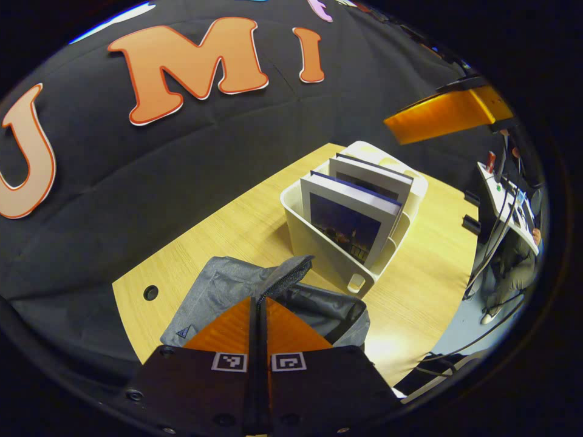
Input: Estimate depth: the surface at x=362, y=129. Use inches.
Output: 38.5 inches
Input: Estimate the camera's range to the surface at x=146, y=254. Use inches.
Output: 18.6 inches
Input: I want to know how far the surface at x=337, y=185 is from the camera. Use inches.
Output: 11.5 inches
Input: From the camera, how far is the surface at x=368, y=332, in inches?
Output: 12.8 inches
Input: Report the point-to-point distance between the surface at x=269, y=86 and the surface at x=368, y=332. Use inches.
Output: 30.0 inches
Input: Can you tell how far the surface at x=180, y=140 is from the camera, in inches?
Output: 14.5 inches
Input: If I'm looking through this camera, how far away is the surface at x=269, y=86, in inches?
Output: 17.9 inches
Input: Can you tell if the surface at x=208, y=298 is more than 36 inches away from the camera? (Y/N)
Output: N
